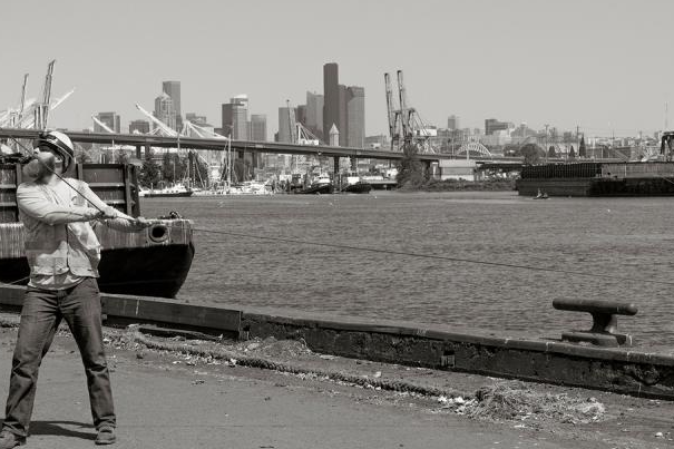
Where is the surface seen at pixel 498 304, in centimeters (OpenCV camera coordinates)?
(403, 200, 3101)

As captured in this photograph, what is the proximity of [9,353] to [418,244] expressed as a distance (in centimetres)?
5051

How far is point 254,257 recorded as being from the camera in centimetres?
5219

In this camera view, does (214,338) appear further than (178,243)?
No

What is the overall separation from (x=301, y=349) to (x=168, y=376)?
159cm

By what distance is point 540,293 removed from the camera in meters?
33.7

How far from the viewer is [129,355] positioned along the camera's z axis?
12.7m

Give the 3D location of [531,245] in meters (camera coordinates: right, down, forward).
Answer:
(9.63, 1.05, 61.37)

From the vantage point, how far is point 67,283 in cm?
840

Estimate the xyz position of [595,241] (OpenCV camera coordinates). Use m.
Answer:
(13.56, 0.88, 65.15)

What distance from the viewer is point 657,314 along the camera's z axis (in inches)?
1106

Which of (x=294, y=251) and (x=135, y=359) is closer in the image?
(x=135, y=359)

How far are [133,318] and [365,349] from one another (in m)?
3.70

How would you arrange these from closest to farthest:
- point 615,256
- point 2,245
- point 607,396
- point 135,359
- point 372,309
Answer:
1. point 607,396
2. point 135,359
3. point 2,245
4. point 372,309
5. point 615,256

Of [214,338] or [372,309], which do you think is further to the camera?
[372,309]

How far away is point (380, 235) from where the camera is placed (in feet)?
242

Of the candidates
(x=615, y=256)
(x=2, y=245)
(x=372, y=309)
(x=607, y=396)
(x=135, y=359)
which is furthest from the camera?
(x=615, y=256)

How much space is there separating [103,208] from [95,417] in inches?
55.1

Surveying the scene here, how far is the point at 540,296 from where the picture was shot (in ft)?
107

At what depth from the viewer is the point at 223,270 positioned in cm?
4485

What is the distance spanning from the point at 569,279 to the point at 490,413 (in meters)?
30.8

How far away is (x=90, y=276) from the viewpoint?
851cm

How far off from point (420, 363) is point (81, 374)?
310 cm
